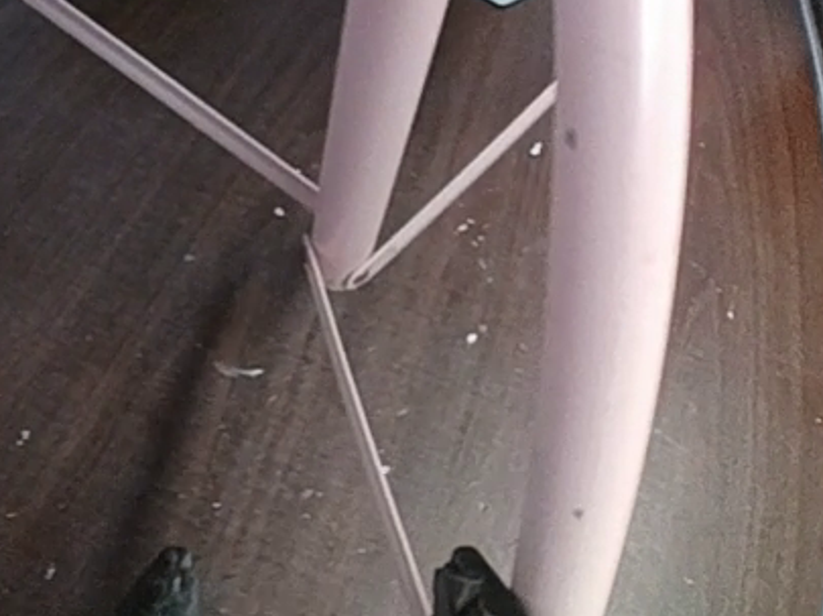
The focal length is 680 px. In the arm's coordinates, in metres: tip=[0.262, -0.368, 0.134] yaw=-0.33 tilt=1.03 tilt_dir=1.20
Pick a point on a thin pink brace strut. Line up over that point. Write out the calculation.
Thin pink brace strut: at (358, 429)
Spot straight below the gripper: (293, 614)
Gap right in the image ~ 0.022 m
Gap up in the image ~ 0.063 m
Image right, in the arm's axes = (cos(yaw), sin(yaw)) = (cos(-0.33), sin(-0.33)) = (0.946, -0.324)
Image up, in the arm's axes = (-sin(yaw), cos(yaw)) = (0.324, 0.946)
Move = gap right * image right + gap up * image up = 0.022 * (0.946, -0.324) + 0.063 * (0.324, 0.946) = (0.041, 0.052) m
New position = tip + move = (0.262, -0.368) + (0.041, 0.052) = (0.303, -0.316) m
Length of the move = sqrt(0.041**2 + 0.052**2) = 0.066 m
Lined up before moving (within 0.02 m)? 0.066 >= 0.02, so no
